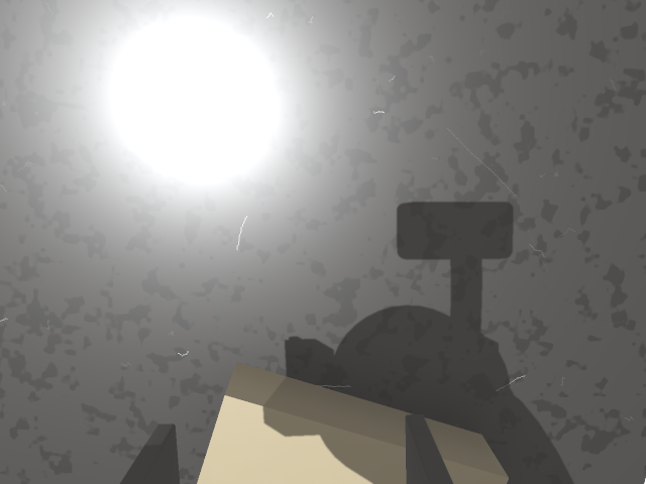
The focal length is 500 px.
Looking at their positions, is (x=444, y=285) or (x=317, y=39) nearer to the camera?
(x=317, y=39)

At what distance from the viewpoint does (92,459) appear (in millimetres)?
279

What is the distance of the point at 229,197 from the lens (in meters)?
0.258

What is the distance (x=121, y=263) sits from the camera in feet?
0.861

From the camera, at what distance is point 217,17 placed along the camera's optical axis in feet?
0.802

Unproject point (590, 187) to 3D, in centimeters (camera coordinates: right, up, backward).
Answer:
(14.0, 2.9, -26.2)

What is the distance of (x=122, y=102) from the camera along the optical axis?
250mm

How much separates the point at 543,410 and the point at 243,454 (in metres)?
0.167

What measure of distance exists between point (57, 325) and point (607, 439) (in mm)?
311

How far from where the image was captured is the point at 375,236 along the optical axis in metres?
0.263

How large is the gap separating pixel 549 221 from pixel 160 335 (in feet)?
0.706

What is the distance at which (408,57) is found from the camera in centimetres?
24.9

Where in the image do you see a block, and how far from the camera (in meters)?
[325,438], 0.238 meters

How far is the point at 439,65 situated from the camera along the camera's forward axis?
0.250m

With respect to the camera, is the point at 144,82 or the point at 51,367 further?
the point at 51,367

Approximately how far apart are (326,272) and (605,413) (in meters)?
0.177

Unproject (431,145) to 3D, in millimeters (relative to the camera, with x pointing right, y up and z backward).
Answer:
(56, 49, -257)
